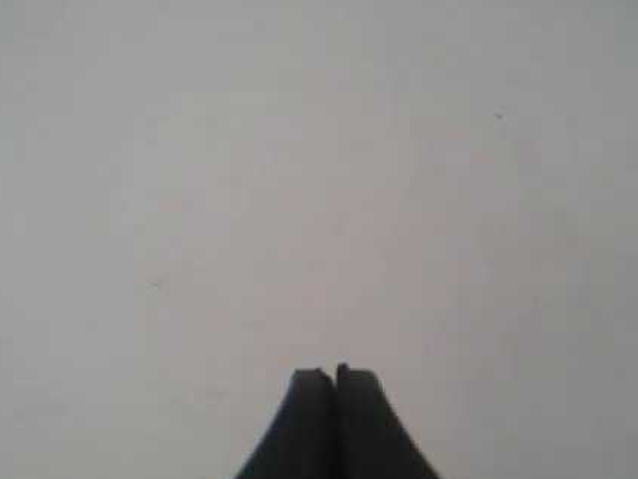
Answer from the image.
The depth gap between the surface at column 403, row 310 and the farther surface at column 288, row 128 is 4.2 inches.
The depth gap between the surface at column 110, row 368 and the farther surface at column 51, row 204 is 3.2 inches.
The depth gap between the surface at column 623, row 158 and the farther surface at column 258, row 84 is 3.1 inches.
Seen from the camera, the surface at column 252, row 203 lies at a depth of 14.2 inches.
